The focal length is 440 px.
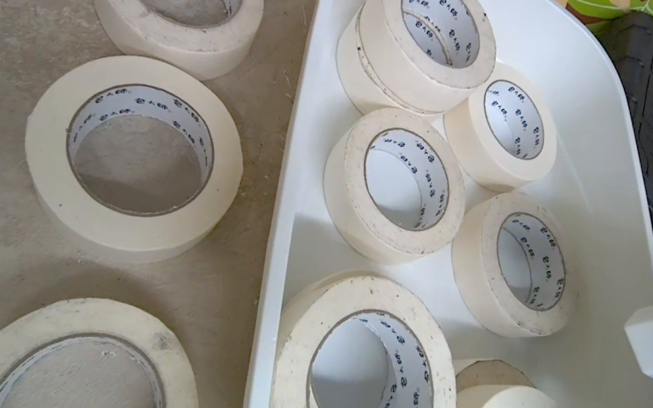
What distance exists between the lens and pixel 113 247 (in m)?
0.247

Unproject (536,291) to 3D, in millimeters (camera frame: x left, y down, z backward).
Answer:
(-196, 76, -403)

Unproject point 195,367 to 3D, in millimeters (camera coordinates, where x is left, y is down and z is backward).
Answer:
(80, 94, -279)

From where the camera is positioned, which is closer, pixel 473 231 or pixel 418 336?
pixel 418 336

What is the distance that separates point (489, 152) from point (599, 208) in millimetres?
126

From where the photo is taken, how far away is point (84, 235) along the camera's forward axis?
24.2 cm

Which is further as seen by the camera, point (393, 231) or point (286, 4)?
point (286, 4)

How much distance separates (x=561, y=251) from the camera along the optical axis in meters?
0.393

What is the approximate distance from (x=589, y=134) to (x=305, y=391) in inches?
15.18

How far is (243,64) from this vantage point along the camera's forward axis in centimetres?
35.6

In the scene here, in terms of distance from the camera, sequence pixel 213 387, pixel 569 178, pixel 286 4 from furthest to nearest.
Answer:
pixel 569 178 → pixel 286 4 → pixel 213 387

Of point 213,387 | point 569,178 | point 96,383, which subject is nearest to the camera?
point 96,383

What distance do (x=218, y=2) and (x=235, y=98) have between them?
0.081 m

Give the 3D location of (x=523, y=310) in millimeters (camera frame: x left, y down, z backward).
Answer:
(-161, 81, -354)

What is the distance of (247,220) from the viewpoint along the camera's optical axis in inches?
12.61

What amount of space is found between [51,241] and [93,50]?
0.414ft

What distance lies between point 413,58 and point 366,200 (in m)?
0.107

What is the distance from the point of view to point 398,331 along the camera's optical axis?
0.882 feet

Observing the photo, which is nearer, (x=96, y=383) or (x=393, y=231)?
(x=96, y=383)

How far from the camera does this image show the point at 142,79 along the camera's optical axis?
0.279m

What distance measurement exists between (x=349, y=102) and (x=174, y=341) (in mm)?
233

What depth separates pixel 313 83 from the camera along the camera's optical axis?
0.263m

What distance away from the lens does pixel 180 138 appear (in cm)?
31.6
